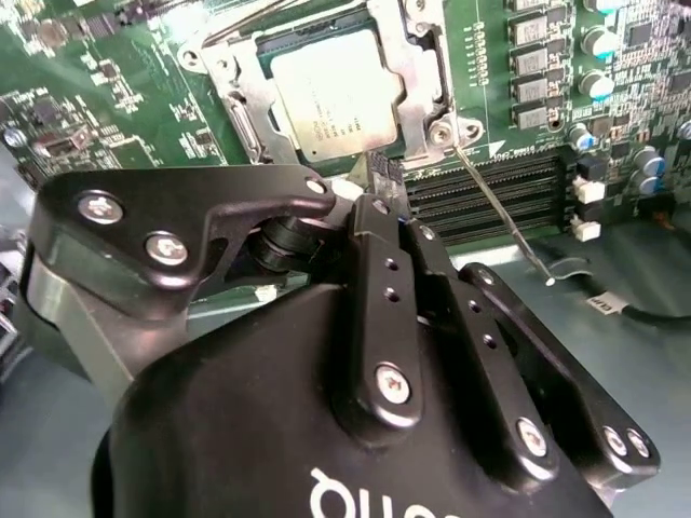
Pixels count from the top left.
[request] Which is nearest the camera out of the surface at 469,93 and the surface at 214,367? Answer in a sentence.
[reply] Between the surface at 469,93 and the surface at 214,367, the one closer to the camera is the surface at 214,367.
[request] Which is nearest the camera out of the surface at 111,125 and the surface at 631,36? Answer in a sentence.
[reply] Between the surface at 111,125 and the surface at 631,36, the one closer to the camera is the surface at 631,36.
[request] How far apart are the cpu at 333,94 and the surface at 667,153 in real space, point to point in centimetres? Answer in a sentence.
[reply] The cpu at 333,94 and the surface at 667,153 are 14.1 centimeters apart.
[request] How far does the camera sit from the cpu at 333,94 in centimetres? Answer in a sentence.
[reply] From where the picture was taken, the cpu at 333,94 is about 15.7 centimeters away.
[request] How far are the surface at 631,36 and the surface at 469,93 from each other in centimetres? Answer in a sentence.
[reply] From the surface at 631,36 to the surface at 469,93 it is 5.6 centimeters.
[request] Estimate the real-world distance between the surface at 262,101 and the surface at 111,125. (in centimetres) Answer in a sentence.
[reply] The estimated distance from the surface at 111,125 to the surface at 262,101 is 6.8 centimeters.
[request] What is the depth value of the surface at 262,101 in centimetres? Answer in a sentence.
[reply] The picture puts the surface at 262,101 at a depth of 16.0 centimeters.
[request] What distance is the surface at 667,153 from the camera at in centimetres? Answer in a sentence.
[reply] The estimated depth of the surface at 667,153 from the camera is 17.6 centimeters.
